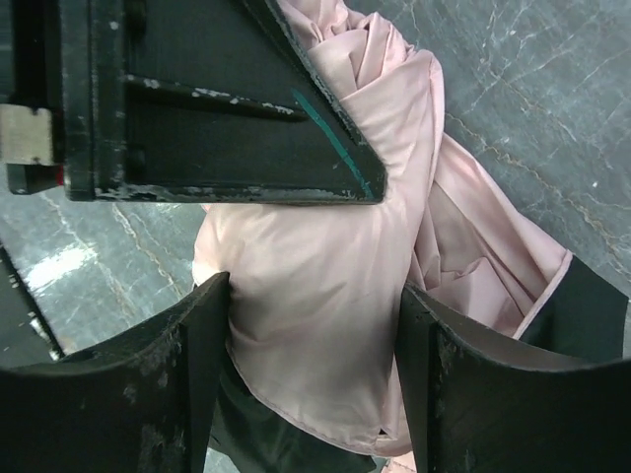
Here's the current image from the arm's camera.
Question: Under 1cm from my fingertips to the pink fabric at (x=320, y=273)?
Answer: No

